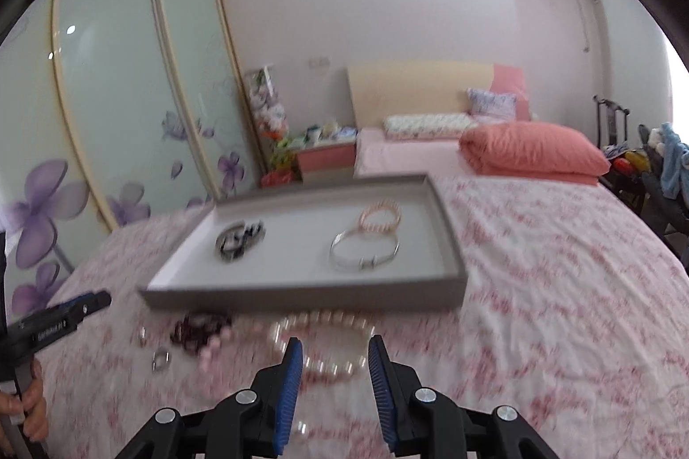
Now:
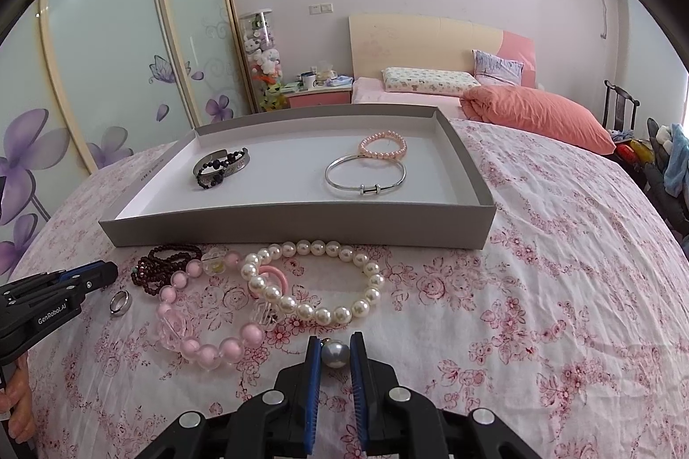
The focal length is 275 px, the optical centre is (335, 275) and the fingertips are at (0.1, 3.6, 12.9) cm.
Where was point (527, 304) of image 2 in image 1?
[500, 350]
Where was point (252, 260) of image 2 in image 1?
[275, 329]
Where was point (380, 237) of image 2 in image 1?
[376, 304]
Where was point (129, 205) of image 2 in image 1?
[159, 272]
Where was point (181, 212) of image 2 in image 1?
[212, 291]
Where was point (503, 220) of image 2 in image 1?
[483, 278]
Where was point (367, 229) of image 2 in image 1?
[366, 299]
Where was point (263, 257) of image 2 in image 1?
[284, 326]
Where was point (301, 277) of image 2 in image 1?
[313, 341]
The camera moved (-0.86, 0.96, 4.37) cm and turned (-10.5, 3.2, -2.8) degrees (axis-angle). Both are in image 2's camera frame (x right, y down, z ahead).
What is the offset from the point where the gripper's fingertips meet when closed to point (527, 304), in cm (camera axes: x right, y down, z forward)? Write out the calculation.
Same point in image 1: (500, 350)
Lens distortion: too large to triangulate
Depth ~ 12.9 cm
Right of the camera ~ 11.1 cm
Down from the camera ~ 1.6 cm
From the fingertips = (right, down, depth) - fingertips = (11.1, 1.6, 12.9) - (0.1, 3.6, 12.9) = (11.0, -2.0, 0.0) cm
Would the fingertips close on that exact spot? no
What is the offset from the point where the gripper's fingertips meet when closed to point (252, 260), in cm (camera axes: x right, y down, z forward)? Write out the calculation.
Same point in image 1: (275, 329)
Lens distortion: too large to triangulate
Depth ~ 14.3 cm
Right of the camera ~ -4.5 cm
Down from the camera ~ -0.8 cm
From the fingertips = (right, down, depth) - fingertips = (-4.5, -0.8, 14.3) - (0.1, 3.6, 12.9) = (-4.6, -4.4, 1.4) cm
Would the fingertips close on that exact spot? no
